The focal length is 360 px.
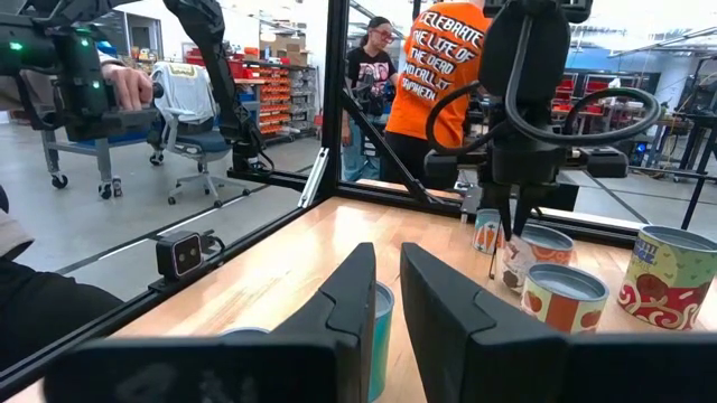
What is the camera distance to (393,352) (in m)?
0.338

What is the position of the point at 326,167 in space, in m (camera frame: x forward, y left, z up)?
(0.800, 0.066, 0.074)

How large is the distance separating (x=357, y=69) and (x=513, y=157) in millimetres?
2690

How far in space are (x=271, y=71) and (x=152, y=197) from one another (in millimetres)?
2359

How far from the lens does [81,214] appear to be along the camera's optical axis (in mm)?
2861

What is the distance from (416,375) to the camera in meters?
0.310

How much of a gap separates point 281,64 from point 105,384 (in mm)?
5097

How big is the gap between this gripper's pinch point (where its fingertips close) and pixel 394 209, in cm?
65.8

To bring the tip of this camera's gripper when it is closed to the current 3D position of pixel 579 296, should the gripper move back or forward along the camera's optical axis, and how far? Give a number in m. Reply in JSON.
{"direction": "forward", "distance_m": 0.188}

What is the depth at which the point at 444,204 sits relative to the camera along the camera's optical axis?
29.47 inches

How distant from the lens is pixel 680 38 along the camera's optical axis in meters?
4.015

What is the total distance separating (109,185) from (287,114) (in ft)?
8.160

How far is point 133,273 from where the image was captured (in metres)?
2.089

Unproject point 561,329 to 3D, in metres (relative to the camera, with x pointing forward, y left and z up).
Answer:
(0.287, -0.166, -0.104)

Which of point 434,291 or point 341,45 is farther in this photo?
point 341,45

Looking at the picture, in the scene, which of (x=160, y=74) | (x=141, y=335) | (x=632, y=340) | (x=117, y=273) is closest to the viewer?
(x=632, y=340)

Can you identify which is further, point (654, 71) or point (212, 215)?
point (654, 71)

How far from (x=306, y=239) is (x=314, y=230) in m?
0.041

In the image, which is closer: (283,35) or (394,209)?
(394,209)

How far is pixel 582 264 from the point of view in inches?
22.40

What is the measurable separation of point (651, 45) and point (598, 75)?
1.883 feet

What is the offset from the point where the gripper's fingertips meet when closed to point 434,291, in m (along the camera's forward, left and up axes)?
(-0.035, -0.006, 0.000)

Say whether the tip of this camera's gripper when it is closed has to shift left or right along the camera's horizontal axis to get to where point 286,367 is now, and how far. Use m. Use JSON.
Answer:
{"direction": "left", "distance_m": 0.017}

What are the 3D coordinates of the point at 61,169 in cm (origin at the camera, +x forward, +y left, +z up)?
(388.9, 322.6, 34.2)

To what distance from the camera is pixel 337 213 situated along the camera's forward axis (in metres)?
0.724

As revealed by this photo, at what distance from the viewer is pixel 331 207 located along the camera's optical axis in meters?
0.751

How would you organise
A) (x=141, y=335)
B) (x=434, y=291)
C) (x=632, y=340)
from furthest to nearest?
(x=141, y=335) > (x=434, y=291) > (x=632, y=340)
